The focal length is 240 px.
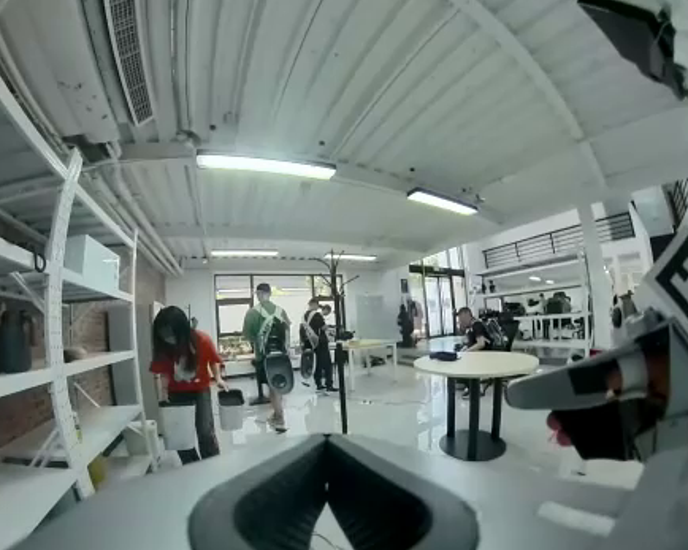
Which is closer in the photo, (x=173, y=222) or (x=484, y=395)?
(x=484, y=395)

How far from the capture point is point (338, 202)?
11.220 ft

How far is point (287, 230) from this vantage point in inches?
160.56

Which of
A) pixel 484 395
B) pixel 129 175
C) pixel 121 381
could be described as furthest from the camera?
pixel 484 395

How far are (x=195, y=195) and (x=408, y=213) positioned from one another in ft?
10.025

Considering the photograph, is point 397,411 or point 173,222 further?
point 173,222

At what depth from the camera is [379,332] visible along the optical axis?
468.1cm

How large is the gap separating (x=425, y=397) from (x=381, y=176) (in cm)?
282.4

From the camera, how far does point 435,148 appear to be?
2411 millimetres

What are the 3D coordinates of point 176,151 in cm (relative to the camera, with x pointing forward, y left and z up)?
(179.5, 141.4, 114.8)

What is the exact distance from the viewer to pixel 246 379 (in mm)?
4442

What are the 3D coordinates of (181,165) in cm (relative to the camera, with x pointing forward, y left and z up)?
(217.0, 163.4, 120.5)

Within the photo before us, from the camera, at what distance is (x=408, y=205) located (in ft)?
11.872

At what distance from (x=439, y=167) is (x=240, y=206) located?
8.472 feet

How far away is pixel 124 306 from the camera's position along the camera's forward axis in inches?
75.71

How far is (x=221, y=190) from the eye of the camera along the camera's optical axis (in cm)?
276.5

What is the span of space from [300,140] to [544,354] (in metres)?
4.835

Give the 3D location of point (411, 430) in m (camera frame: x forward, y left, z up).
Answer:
(1.936, -0.667, -1.441)

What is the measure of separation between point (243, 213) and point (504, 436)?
4.068 metres

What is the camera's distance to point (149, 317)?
2.009 meters

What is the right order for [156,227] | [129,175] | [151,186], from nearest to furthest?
1. [129,175]
2. [151,186]
3. [156,227]

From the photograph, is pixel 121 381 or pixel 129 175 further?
pixel 129 175

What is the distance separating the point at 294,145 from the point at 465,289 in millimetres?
4398
